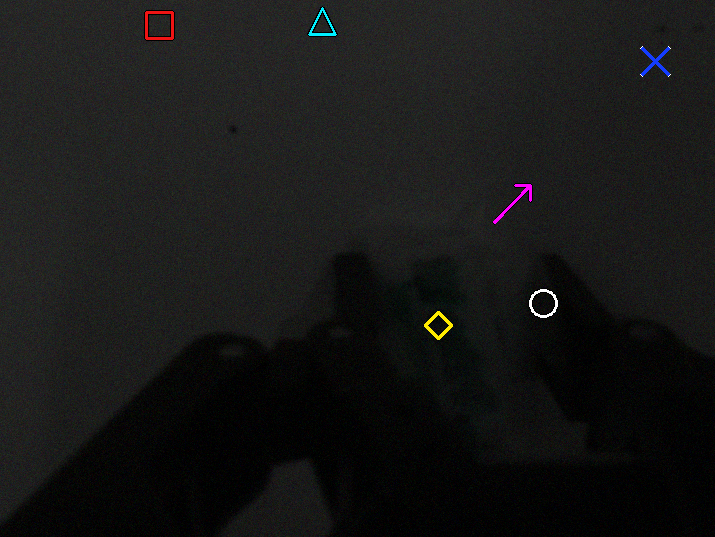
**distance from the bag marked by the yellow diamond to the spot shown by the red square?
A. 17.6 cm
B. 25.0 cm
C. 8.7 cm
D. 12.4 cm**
C. 8.7 cm

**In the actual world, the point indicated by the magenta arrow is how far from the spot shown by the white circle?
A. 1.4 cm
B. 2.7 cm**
B. 2.7 cm

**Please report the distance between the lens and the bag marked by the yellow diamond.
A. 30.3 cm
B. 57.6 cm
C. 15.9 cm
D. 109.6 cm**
C. 15.9 cm

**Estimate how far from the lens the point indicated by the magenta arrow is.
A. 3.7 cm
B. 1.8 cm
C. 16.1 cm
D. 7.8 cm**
C. 16.1 cm

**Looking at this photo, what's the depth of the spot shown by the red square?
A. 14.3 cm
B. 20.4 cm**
A. 14.3 cm

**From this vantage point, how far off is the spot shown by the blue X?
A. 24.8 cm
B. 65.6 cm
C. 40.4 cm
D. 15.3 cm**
D. 15.3 cm

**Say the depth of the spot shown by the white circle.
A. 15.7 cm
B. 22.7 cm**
A. 15.7 cm

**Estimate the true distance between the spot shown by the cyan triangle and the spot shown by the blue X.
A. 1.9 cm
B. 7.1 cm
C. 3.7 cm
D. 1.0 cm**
B. 7.1 cm

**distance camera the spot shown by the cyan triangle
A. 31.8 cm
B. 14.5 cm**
B. 14.5 cm

